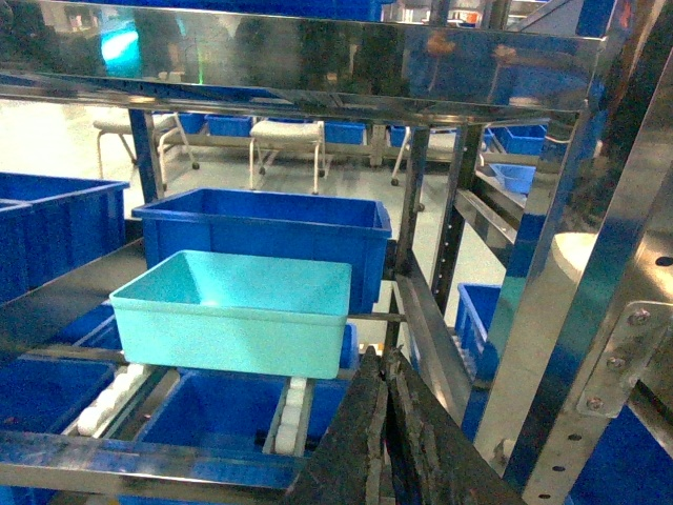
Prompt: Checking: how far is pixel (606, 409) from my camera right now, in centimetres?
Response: Looks like 38.4 cm.

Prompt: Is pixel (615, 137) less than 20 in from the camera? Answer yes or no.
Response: Yes

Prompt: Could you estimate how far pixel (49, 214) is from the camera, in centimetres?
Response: Somewhere near 84.2 cm.

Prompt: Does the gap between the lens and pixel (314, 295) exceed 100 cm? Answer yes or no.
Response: No

